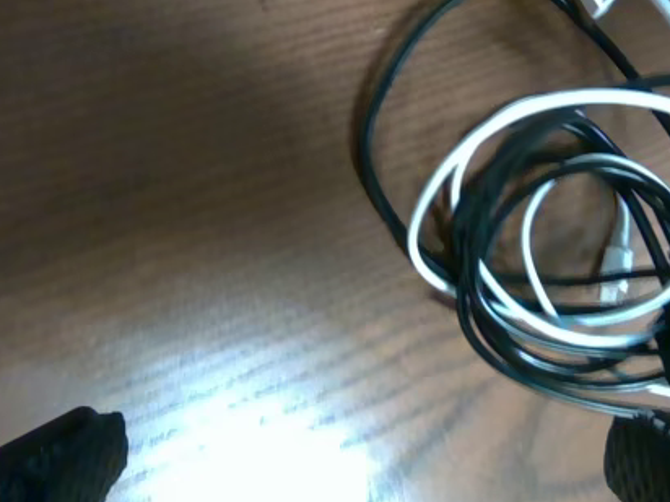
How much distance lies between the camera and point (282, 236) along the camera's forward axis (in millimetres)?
163

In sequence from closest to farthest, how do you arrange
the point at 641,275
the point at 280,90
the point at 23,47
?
the point at 23,47 → the point at 280,90 → the point at 641,275

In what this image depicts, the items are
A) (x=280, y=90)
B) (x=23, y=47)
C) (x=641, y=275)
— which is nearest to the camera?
(x=23, y=47)

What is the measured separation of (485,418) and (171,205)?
13.1cm

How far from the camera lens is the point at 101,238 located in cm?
14.6

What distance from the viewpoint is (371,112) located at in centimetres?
16.9

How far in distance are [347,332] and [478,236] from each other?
53 millimetres

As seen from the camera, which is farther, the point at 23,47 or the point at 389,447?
the point at 389,447

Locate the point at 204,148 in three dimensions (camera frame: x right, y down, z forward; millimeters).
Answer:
(-37, -29, 155)

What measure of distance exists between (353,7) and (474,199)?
0.241 feet

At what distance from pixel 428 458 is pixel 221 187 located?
0.12 m

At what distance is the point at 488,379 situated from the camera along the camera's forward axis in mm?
190

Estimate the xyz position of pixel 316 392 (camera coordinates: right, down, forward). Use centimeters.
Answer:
(-0.6, 4.5, 16.8)

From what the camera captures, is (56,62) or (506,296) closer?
(56,62)

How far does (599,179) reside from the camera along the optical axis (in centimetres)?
20.4

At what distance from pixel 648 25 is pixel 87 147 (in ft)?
0.72

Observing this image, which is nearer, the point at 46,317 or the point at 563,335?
the point at 46,317

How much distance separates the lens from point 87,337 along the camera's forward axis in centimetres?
14.6

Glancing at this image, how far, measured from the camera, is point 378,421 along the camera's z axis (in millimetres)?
175

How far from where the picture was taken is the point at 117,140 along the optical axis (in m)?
0.15

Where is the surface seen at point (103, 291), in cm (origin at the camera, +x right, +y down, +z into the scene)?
(-6.2, 1.1, 14.7)

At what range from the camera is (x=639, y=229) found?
0.20 metres

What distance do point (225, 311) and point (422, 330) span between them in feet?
0.22
